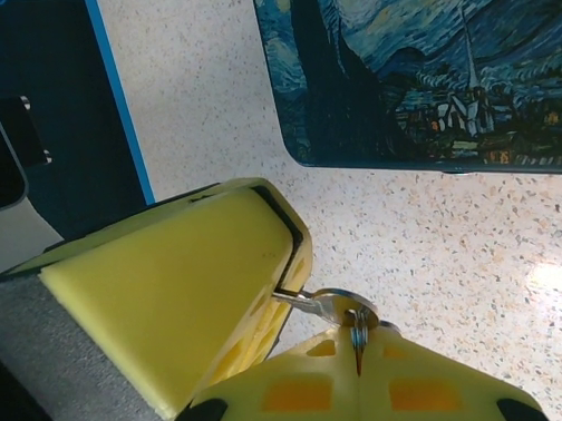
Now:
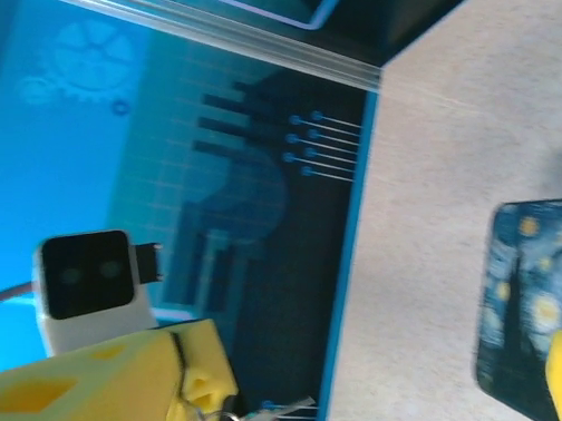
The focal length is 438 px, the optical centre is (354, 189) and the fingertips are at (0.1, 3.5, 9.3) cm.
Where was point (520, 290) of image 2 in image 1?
out of view
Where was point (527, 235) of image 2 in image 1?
out of view
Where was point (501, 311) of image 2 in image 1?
[290, 32]
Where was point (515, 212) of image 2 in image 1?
out of view
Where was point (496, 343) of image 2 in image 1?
[297, 85]
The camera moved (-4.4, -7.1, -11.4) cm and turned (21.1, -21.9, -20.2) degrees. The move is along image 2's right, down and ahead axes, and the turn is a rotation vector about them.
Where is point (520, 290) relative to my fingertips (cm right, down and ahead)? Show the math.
In image 1: out of view, so can't triangulate
Depth by eye ≈ 27.5 cm
Right of the camera = (x - centre x) * depth / focal length = (520 - 354) * 27.5 / 438 = 10.4 cm
Down from the camera = (y - centre y) * depth / focal length = (290 - 189) * 27.5 / 438 = 6.3 cm
From the fingertips = (right, down, depth) - fingertips = (10.4, 6.3, 27.5) - (0.1, 3.5, 9.3) = (10.3, 2.8, 18.2) cm
Would closing now pinch that exact spot? no
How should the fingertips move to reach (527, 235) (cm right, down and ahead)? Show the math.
In image 1: out of view, so can't triangulate
Depth by eye ≈ 27.9 cm
Right of the camera ≈ 11.2 cm
Down from the camera ≈ 3.0 cm
From the fingertips = (right, down, depth) - fingertips = (11.2, 3.0, 27.9) - (0.1, 3.5, 9.3) = (11.1, -0.5, 18.6) cm
Would closing now pinch that exact spot? no
